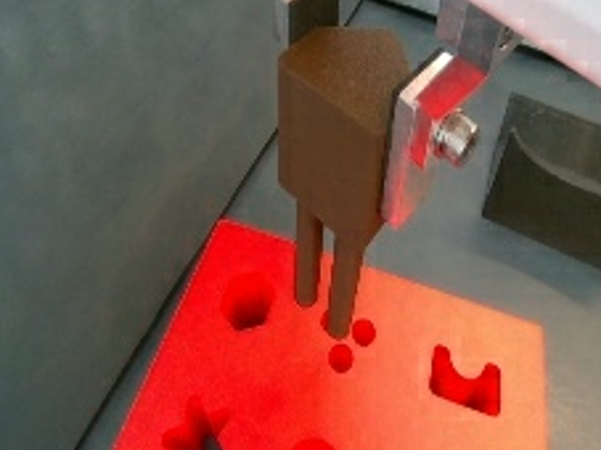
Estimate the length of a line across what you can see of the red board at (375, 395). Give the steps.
Physical span: about 24.0 cm
Edges: (138, 395), (544, 395)
Span in pixels = 544 - 138 = 406 px
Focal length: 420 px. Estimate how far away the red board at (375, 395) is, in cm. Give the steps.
Depth = focal length * physical span / span in pixels = 420 * 24.0 / 406 = 24.8 cm
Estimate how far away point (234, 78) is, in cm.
38.9
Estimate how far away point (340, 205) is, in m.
0.130
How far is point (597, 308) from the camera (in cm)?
33.7
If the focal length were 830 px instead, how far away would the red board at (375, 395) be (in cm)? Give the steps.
Depth = focal length * physical span / span in pixels = 830 * 24.0 / 406 = 49.1 cm
